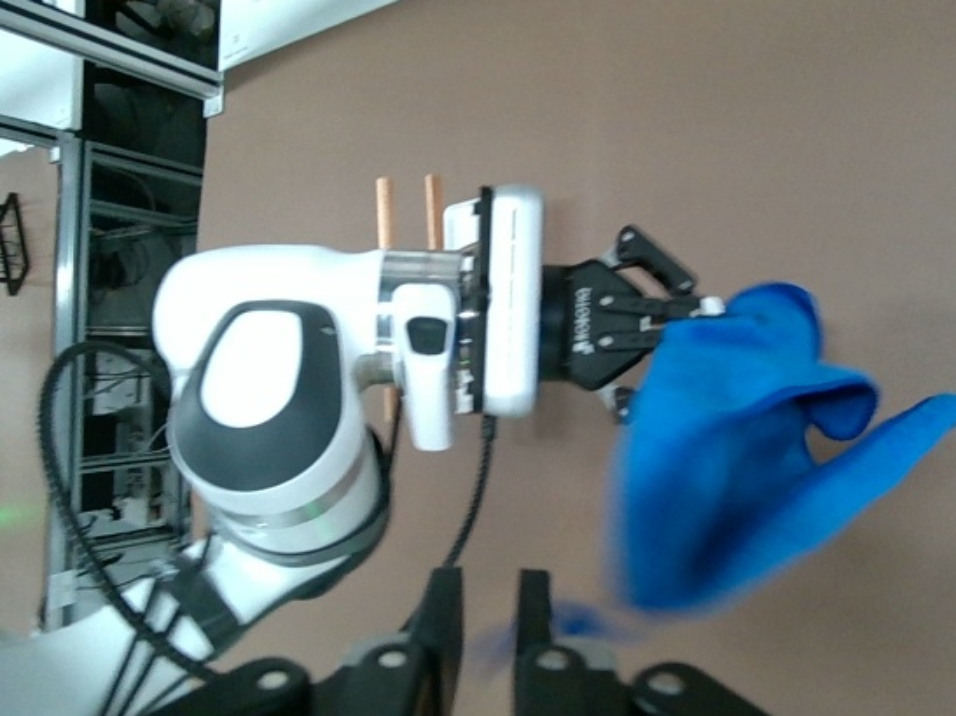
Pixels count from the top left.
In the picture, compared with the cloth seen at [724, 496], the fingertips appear lower.
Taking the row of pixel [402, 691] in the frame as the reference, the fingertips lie above it.
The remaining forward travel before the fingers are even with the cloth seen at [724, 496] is 14.1 cm.
